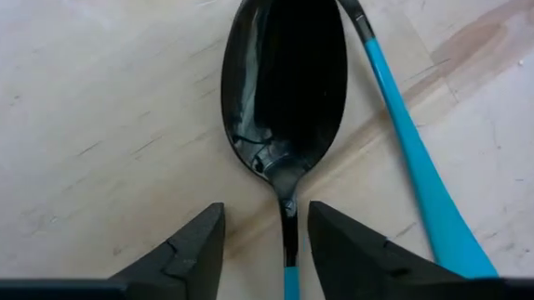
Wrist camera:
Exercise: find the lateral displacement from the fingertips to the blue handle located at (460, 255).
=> Right by 2.8 inches
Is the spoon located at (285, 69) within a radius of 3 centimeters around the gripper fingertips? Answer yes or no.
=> No
